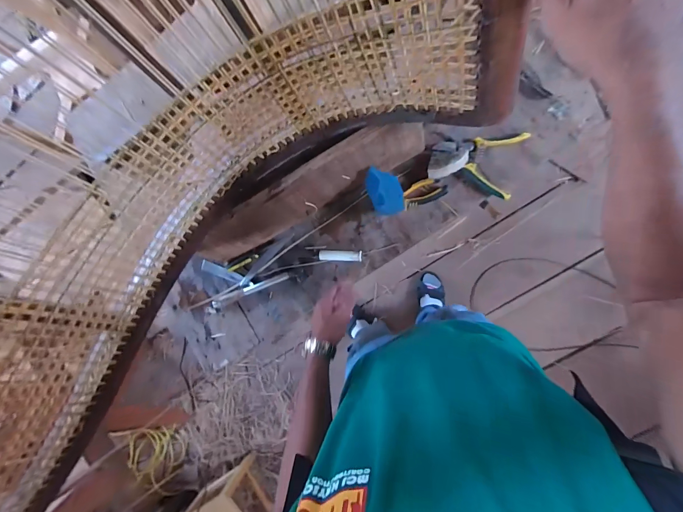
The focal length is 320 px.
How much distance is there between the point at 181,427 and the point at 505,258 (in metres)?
1.740

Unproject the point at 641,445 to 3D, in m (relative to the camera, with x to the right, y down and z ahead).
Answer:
(0.221, 0.140, 0.235)

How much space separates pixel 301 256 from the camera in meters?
0.737

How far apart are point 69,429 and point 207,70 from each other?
610mm

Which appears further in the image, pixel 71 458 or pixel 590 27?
pixel 71 458

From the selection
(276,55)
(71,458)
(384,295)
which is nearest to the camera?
(276,55)

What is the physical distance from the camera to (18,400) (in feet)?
1.481

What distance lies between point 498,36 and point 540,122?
1.224 feet

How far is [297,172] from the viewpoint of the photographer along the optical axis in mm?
596

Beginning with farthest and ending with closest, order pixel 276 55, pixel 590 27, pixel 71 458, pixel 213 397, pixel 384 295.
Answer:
pixel 213 397, pixel 384 295, pixel 71 458, pixel 276 55, pixel 590 27

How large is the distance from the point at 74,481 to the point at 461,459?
1456 millimetres

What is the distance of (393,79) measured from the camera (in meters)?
0.453

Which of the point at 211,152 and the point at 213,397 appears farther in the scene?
the point at 213,397

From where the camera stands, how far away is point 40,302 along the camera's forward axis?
43.9 cm

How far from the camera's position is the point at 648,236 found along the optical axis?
29.0 centimetres

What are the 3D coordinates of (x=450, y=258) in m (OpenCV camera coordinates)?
(0.464, 0.011, 1.364)

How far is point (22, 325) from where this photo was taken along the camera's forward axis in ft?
1.413

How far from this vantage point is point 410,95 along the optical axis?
0.475m

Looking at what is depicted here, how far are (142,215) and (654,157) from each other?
2.030ft

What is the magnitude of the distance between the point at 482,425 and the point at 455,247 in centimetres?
114.9

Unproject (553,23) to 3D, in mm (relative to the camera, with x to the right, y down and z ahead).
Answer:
(177, -194, 265)

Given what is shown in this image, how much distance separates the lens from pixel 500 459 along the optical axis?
23.5 cm

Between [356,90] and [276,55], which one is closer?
[276,55]
